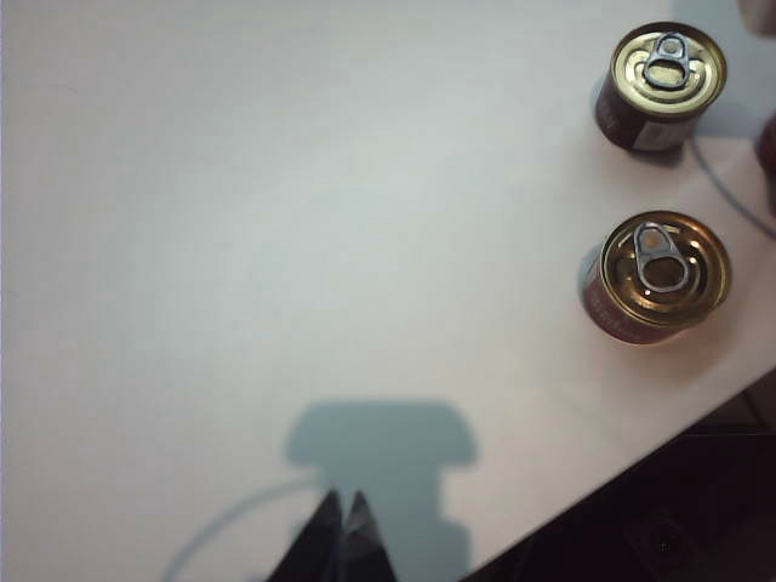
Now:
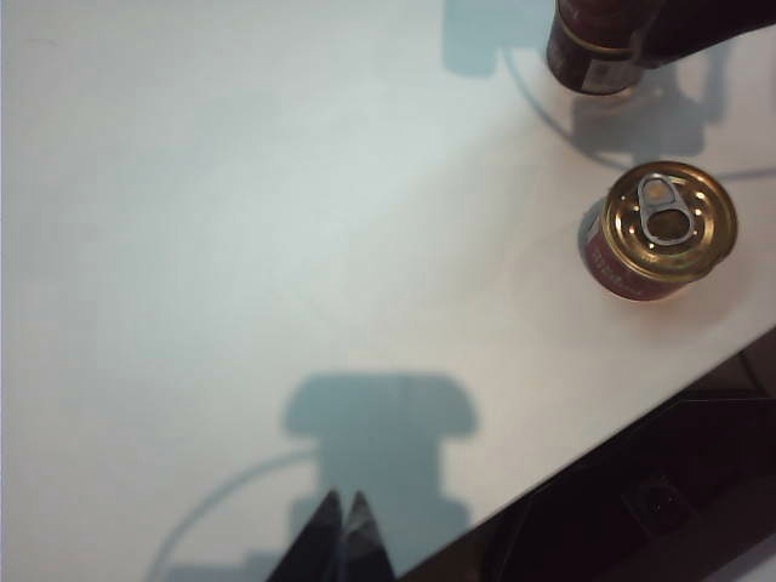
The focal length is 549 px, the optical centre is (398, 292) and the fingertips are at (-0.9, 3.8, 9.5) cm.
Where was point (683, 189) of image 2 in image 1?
[678, 238]
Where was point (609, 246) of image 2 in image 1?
[607, 292]
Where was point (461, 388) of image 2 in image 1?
[461, 418]
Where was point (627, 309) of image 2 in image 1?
[625, 353]
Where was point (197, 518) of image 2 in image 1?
[197, 547]
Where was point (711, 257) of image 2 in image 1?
[705, 304]
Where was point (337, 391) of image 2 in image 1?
[339, 419]
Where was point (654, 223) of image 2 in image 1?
[649, 271]
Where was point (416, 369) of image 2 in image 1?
[418, 397]
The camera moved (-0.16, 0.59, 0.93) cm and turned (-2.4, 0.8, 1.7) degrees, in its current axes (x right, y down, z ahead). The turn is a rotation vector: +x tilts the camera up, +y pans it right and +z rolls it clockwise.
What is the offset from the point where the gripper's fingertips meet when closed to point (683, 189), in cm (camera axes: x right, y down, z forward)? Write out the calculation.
In image 1: (678, 238)
Lens distortion: small
Without the rotation = (678, 238) rotated by (2.4, -0.8, -1.7) degrees = (668, 207)
Parallax in y = 207 - 189 = 18 px
Pixels from centre = 207 - 292 = -85 px
Depth = (focal length * move down - pixels from centre * move ahead) / parallax = (549 * 0.59 - (-85) * 0.93) / 18 = (323.91 - (-79.05)) / 18 = 402.96 / 18 = 22.4 cm
Right of the camera = (x - centre x) * depth / focal length = (683 - 398) * 22.4 / 549 = 11.6 cm
Down from the camera = (y - centre y) * depth / focal length = (189 - 292) * 22.4 / 549 = -4.2 cm
Offset = (right, down, depth) - fingertips = (11.6, -4.2, 22.4) - (-0.9, 3.8, 9.5) = (12.5, -8.0, 12.9) cm
Is that point where the fingertips would close? no
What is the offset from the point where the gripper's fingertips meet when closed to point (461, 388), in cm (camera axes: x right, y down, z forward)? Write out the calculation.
In image 1: (461, 418)
Lens distortion: small
Without the rotation = (461, 418) rotated by (2.4, -0.8, -1.7) degrees = (456, 392)
Parallax in x = 456 - 461 = -5 px, too small to triangulate
Depth ~ 25.6 cm
Right of the camera = (x - centre x) * depth / focal length = (461 - 398) * 25.6 / 549 = 2.9 cm
Down from the camera = (y - centre y) * depth / focal length = (388 - 292) * 25.6 / 549 = 4.5 cm
Offset = (right, down, depth) - fingertips = (2.9, 4.5, 25.6) - (-0.9, 3.8, 9.5) = (3.8, 0.7, 16.1) cm
Is that point where the fingertips would close? no
